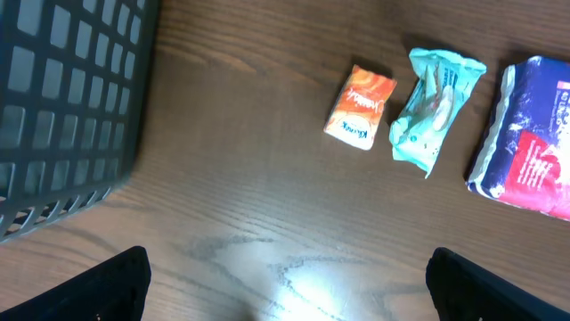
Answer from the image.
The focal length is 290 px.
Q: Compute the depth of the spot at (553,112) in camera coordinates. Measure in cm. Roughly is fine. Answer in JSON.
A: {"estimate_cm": 25}
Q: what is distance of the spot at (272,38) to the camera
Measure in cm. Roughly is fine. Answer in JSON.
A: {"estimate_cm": 33}
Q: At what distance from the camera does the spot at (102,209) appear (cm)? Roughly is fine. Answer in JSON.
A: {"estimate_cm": 35}
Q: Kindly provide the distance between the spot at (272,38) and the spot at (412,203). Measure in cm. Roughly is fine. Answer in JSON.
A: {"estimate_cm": 24}
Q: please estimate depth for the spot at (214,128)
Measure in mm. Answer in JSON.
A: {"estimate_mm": 335}
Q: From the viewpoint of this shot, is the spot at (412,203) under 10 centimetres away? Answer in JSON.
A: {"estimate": false}
